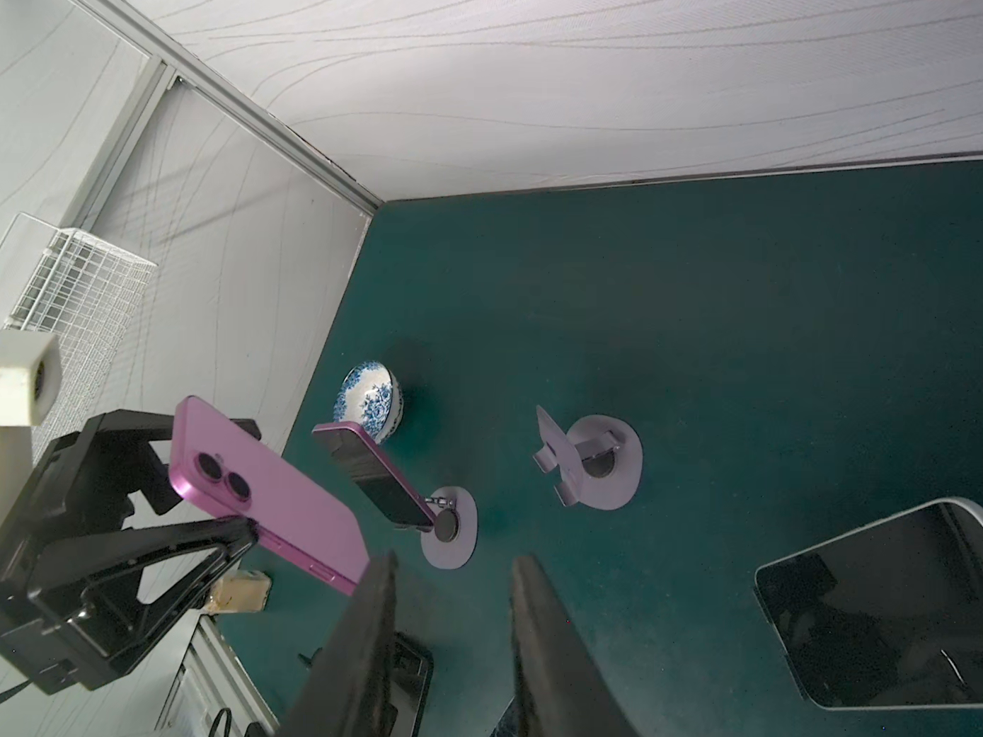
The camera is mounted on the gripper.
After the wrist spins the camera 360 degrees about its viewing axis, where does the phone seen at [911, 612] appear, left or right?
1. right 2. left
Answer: 1
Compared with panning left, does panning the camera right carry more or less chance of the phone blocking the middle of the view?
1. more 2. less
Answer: 1
